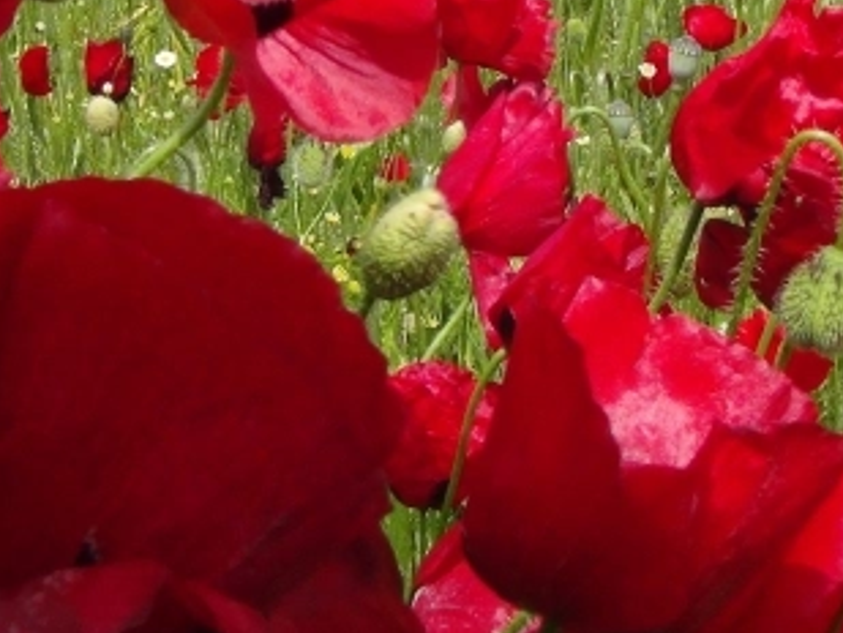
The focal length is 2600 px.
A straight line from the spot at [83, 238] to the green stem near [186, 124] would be 20.5 cm long.
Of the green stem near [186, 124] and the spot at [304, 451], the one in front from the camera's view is the spot at [304, 451].
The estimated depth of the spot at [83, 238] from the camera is 34.3 cm.
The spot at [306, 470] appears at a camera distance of 35.6 cm.
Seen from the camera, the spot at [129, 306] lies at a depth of 34.7 cm.
